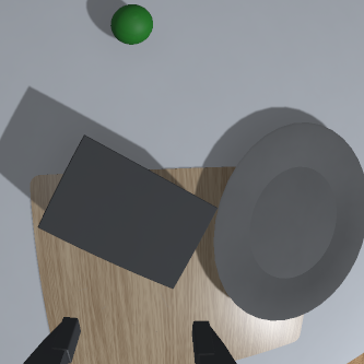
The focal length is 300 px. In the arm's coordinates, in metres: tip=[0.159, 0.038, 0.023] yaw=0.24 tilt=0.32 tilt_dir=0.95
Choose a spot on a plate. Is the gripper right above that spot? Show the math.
Plate: at (291, 222)
Where the gripper would land: (115, 262)
Error right in the picture ≈ 0.225 m
Error up in the picture ≈ 0.007 m
Picture right, in the arm's axes = (cos(yaw), sin(yaw)) = (cos(0.24), sin(0.24)) = (0.971, 0.238)
Picture up, in the arm's axes = (-sin(yaw), cos(yaw)) = (-0.238, 0.971)
Move = error right × picture right + error up × picture up = 0.225 × (0.971, 0.238) + 0.007 × (-0.238, 0.971) = (0.217, 0.060) m
Goal = tip + move = (0.159, 0.038) + (0.217, 0.060) = (0.376, 0.098) m
Distance to move = √(0.217² + 0.060²) = 0.225 m
Lined up (within 0.02 m)? 0.225 ≥ 0.02, so no
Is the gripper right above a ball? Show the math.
Ball: at (131, 24)
Where the gripper would land: (115, 262)
Error right in the picture ≈ 0.018 m
Error up in the picture ≈ 0.215 m
Picture right, in the arm's axes = (cos(yaw), sin(yaw)) = (cos(0.24), sin(0.24)) = (0.971, 0.238)
Picture up, in the arm's axes = (-sin(yaw), cos(yaw)) = (-0.238, 0.971)
Move = error right × picture right + error up × picture up = 0.018 × (0.971, 0.238) + 0.215 × (-0.238, 0.971) = (-0.034, 0.213) m
Goal = tip + move = (0.159, 0.038) + (-0.034, 0.213) = (0.125, 0.251) m
Distance to move = √((-0.034)² + 0.213²) = 0.216 m
Lined up (within 0.02 m)? 0.216 ≥ 0.02, so no
